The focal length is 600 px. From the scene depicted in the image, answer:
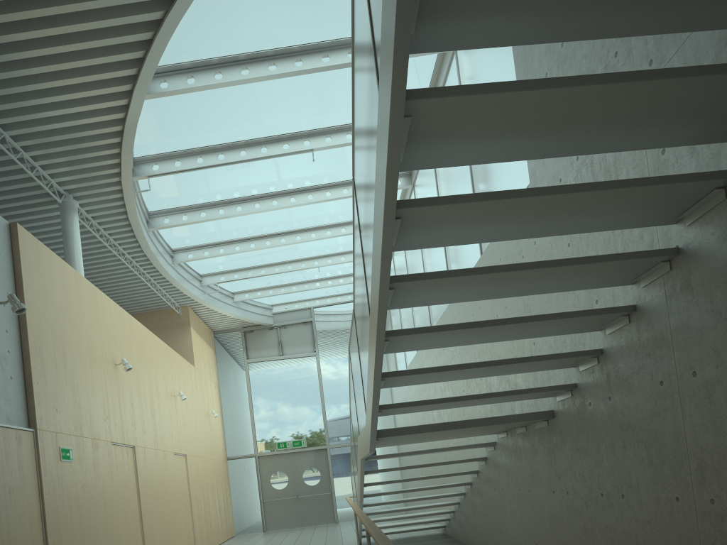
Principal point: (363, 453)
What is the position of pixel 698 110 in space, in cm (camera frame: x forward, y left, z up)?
(233, -129, 132)

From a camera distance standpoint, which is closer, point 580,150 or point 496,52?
point 580,150

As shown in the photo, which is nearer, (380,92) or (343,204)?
(380,92)

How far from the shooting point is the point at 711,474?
3.04 meters

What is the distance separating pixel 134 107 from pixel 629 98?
574cm

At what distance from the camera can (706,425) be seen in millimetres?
3032

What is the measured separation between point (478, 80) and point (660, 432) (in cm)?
456

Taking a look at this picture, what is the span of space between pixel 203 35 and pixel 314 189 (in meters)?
4.01

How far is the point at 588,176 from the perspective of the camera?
3954 mm

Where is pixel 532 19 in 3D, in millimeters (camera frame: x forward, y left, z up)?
(1958, -550, 1408)

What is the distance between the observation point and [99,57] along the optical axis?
217 inches

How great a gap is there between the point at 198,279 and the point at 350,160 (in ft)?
17.1

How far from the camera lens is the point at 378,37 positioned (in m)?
2.20

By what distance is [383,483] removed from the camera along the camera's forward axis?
25.4 ft

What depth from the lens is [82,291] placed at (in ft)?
24.4

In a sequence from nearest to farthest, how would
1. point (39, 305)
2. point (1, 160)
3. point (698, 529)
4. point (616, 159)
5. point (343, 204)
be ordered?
point (698, 529) < point (616, 159) < point (39, 305) < point (1, 160) < point (343, 204)

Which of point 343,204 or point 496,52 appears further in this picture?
point 343,204

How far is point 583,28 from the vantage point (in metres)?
2.03

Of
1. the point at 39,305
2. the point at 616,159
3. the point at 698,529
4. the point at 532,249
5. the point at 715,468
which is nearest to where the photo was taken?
the point at 715,468

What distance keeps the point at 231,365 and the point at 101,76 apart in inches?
436

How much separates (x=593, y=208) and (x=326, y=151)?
721 cm

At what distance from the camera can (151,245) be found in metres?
10.1

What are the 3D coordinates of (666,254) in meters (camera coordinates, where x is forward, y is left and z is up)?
(3.08, -1.55, 1.02)
